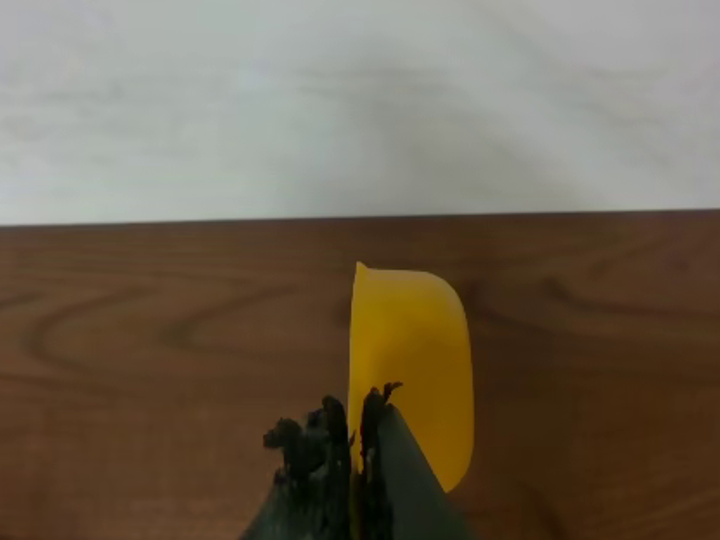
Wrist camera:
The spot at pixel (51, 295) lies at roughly 17 inches from the camera.
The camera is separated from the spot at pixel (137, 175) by 17 inches.
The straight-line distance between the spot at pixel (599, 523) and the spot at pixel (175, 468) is 11 inches.
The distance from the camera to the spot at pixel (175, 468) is 15 inches.
